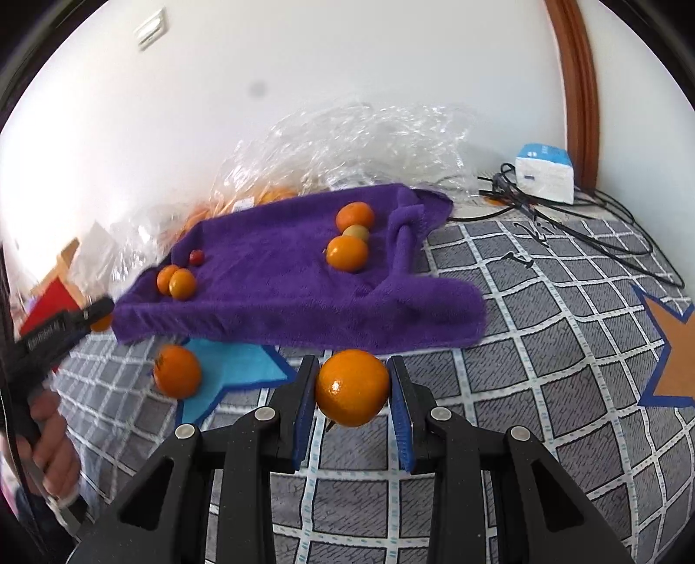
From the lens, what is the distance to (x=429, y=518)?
8.8 cm

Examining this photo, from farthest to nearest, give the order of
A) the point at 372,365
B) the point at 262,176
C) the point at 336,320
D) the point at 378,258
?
the point at 262,176 > the point at 378,258 > the point at 336,320 > the point at 372,365

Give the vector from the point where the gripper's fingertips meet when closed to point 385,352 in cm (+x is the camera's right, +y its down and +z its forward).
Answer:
(1.9, 0.0, 4.0)

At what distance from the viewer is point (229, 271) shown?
0.287 m

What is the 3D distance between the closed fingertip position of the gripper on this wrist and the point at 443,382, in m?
0.055

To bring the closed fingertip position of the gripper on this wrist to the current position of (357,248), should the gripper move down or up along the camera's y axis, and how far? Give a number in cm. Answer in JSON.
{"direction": "up", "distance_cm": 7.6}

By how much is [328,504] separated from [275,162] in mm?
463

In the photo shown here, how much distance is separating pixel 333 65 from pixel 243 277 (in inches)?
14.93

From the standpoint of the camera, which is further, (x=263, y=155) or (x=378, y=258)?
(x=263, y=155)

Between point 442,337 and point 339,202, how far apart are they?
0.739ft

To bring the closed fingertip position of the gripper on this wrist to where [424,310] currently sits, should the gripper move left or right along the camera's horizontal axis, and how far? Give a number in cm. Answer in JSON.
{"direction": "right", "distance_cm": 4.1}

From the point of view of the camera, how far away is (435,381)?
0.478 ft

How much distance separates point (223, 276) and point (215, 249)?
0.095 m

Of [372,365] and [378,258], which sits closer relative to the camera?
[372,365]

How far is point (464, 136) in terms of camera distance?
32.4cm

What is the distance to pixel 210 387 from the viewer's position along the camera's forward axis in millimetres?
176

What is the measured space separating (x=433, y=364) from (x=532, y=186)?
304 mm

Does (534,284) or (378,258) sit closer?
(534,284)

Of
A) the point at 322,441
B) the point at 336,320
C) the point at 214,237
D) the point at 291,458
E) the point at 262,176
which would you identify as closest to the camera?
the point at 291,458

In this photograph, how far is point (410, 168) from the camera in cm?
36.2

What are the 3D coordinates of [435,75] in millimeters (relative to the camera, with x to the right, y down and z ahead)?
(138, -369, 319)

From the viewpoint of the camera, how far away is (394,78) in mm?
334

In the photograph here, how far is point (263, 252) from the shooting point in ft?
0.992

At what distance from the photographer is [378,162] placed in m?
0.353

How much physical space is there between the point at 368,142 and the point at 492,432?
39.3cm

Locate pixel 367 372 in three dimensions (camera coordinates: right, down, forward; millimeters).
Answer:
(5, 30, 100)

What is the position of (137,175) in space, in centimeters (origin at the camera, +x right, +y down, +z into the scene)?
(-53.7, -29.9, 45.1)
